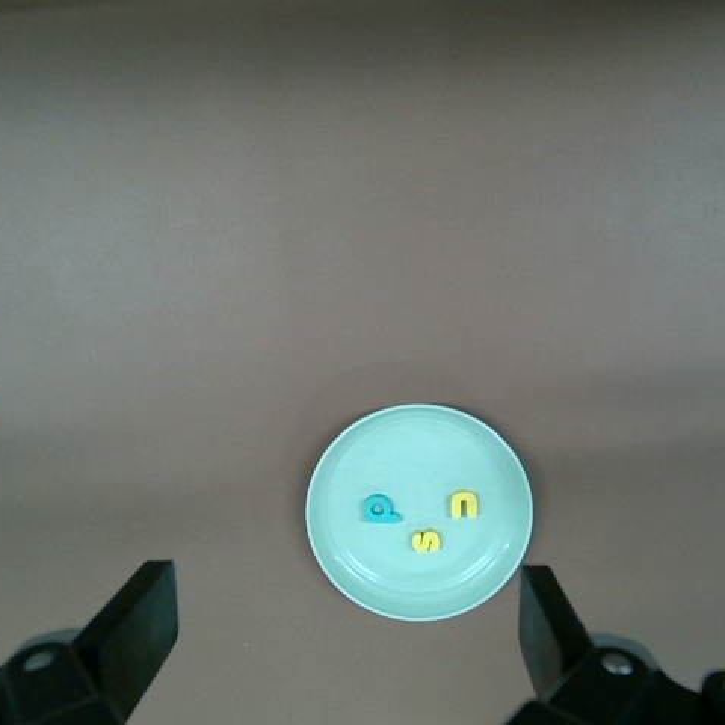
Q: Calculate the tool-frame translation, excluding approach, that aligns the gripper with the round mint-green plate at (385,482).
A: Right 0.01 meters, down 0.09 meters.
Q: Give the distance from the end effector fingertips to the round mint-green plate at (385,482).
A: 0.37 meters.
